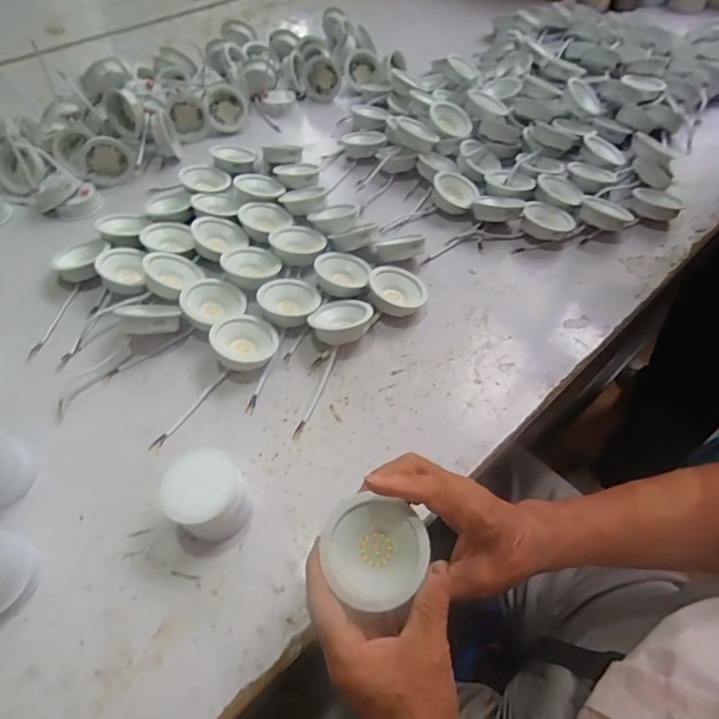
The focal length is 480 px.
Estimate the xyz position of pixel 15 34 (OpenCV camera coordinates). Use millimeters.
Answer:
(-914, -863, 1264)

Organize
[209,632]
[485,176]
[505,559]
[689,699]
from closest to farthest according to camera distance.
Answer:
[689,699]
[505,559]
[209,632]
[485,176]

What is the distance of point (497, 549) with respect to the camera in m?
0.32

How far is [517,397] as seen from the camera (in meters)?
0.50

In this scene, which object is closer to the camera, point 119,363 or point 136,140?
point 119,363

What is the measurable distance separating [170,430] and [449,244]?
0.42 m

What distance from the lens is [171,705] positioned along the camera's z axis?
349mm

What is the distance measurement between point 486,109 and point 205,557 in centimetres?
75.3

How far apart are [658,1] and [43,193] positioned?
4.966 feet

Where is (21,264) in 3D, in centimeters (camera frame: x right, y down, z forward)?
(-44.5, -12.5, 62.5)

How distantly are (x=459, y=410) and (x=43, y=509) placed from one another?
1.322ft

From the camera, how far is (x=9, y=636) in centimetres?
37.3

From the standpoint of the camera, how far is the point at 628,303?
1.932 ft

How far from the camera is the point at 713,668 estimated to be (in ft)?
0.89

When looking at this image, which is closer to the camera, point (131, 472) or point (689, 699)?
point (689, 699)

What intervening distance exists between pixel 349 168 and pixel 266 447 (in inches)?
19.34

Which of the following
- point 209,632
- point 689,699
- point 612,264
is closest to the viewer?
point 689,699

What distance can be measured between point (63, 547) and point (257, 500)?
16.7 centimetres

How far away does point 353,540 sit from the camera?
337 mm

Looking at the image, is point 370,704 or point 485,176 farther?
point 485,176

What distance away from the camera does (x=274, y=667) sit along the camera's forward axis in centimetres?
36.3

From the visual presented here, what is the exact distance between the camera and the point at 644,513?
1.164ft

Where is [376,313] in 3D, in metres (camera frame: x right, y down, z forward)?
(0.020, -0.055, 0.560)
